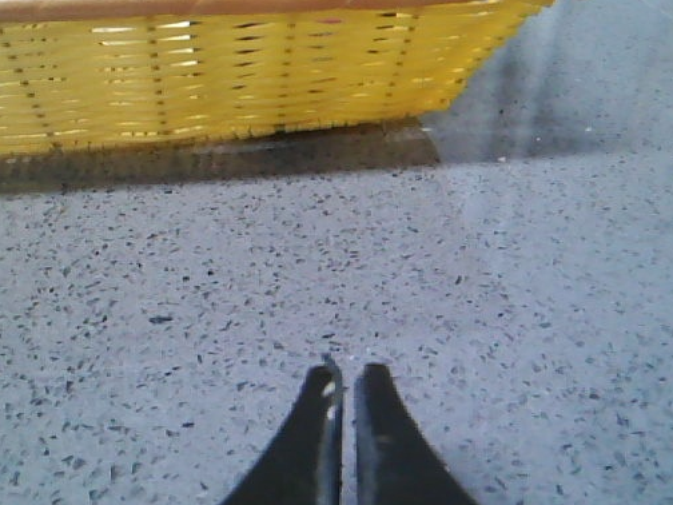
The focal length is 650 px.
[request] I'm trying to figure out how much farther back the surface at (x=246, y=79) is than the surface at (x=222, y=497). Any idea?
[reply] 7.2 centimeters
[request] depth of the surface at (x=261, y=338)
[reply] 18.6 centimeters
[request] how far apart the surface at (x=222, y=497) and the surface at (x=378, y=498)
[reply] 8.5 centimeters
